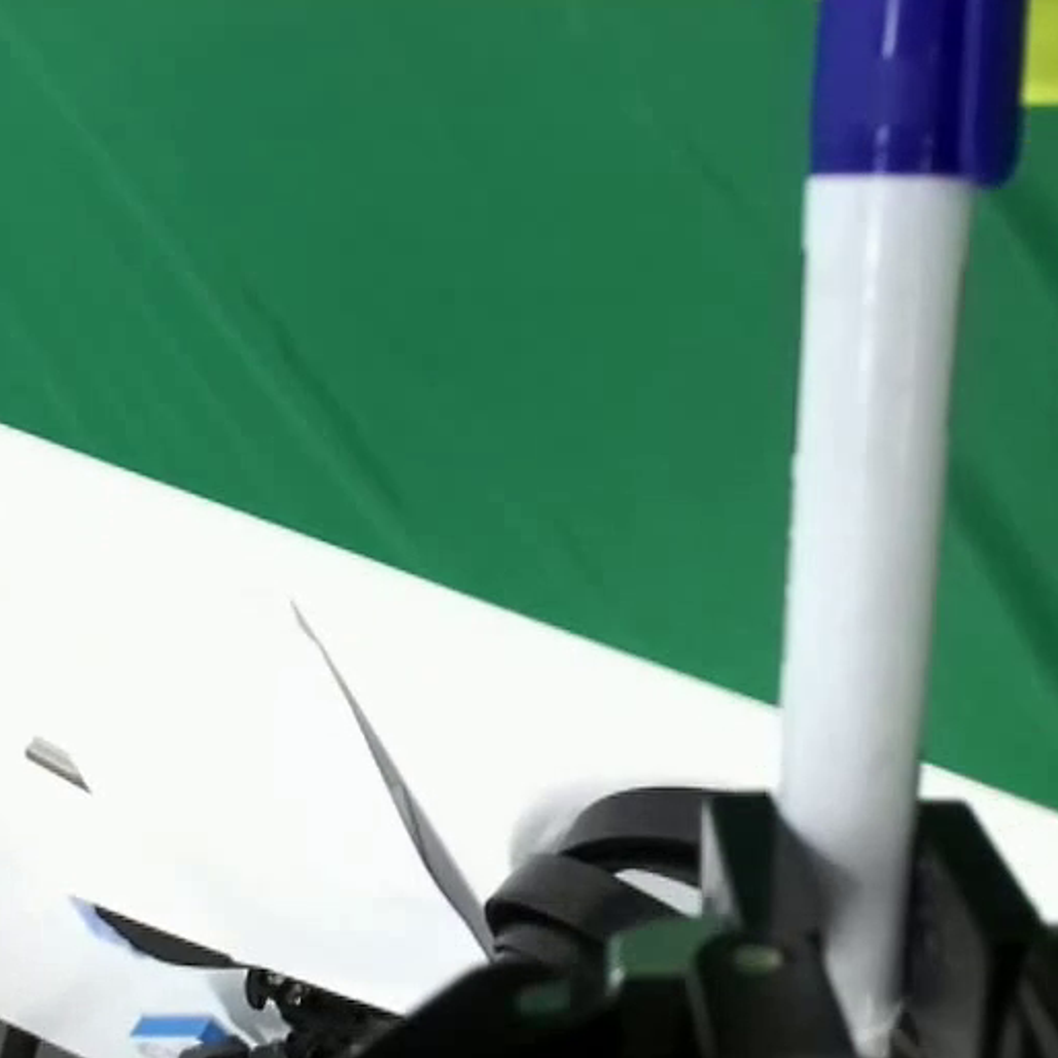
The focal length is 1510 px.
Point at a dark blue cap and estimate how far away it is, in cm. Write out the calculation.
Pixel: (931, 132)
Opposite edges: (817, 68), (1020, 81)
Span in the image = sqrt((1020 - 817)^2 + (81 - 68)^2) = 203 px
Actual span ≈ 1.8 cm
Depth = focal length * actual span / span in the image = 1510 * 1.8 / 203 = 13.4 cm
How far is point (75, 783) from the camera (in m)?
0.824
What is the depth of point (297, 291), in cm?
44.7
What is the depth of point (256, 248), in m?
0.441
